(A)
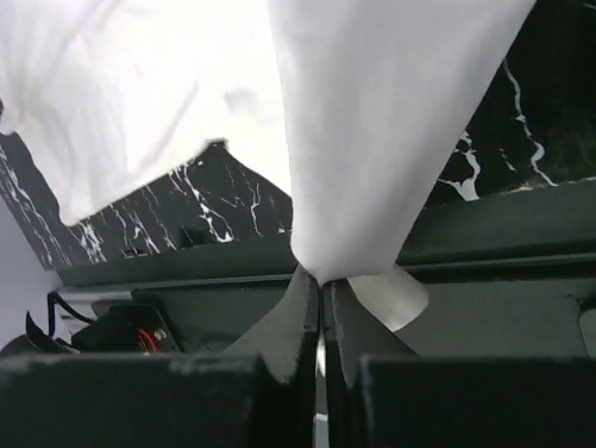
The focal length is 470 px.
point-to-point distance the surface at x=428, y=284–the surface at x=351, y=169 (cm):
13.3
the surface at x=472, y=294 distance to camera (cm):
24.2
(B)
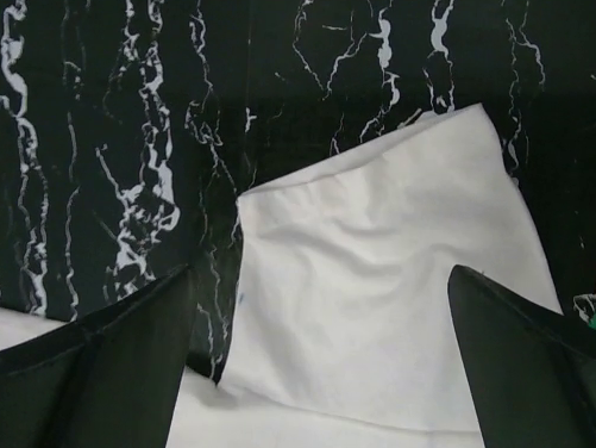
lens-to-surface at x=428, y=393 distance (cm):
29.7
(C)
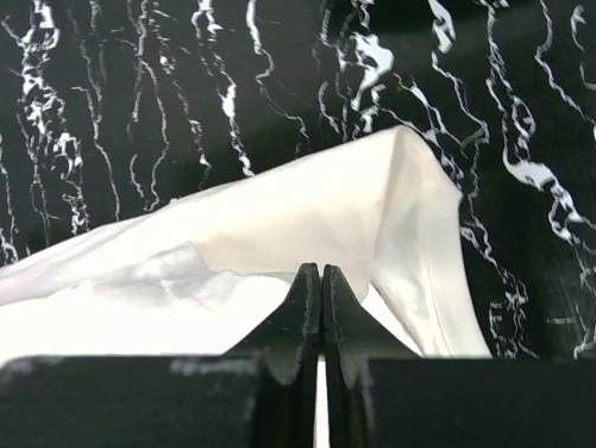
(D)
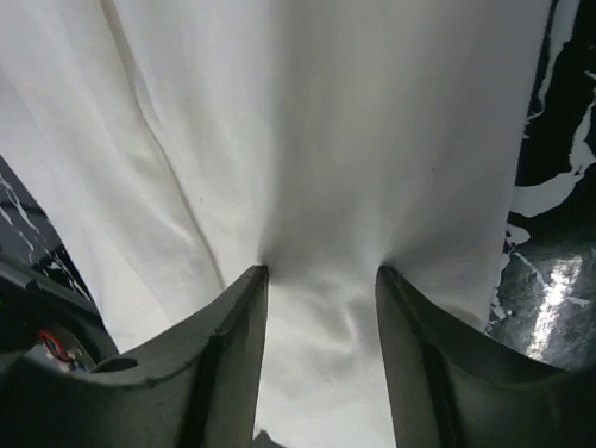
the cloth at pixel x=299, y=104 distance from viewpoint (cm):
12.2
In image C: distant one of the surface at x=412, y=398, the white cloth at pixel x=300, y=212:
white cloth at pixel x=300, y=212
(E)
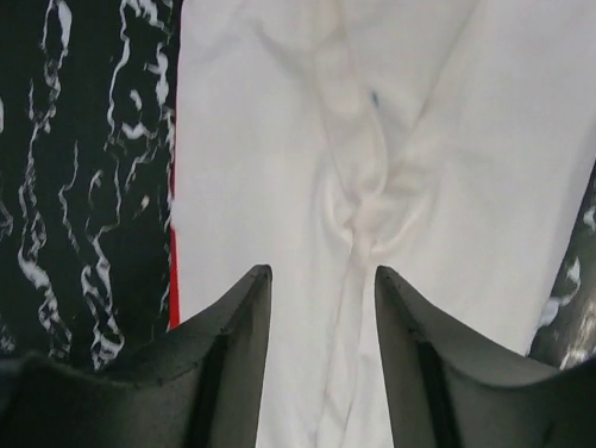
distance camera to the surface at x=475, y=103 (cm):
24.2
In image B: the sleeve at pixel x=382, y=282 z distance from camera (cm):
30.0
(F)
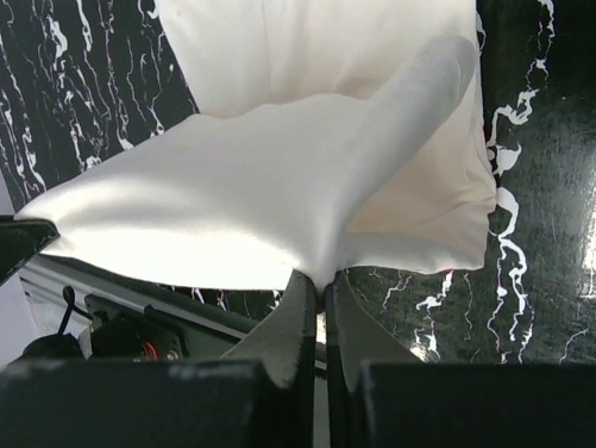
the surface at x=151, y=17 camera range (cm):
42.4
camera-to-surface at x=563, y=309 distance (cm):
30.5
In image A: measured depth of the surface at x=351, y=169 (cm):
15.0
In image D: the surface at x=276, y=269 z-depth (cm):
16.6
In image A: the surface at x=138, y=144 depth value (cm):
39.5
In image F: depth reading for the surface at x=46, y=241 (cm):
29.8
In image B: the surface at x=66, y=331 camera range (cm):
9.7
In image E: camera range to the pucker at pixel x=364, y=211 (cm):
27.1
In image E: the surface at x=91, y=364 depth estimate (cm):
38.7
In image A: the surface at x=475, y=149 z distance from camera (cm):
20.7
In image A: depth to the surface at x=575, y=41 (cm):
16.3
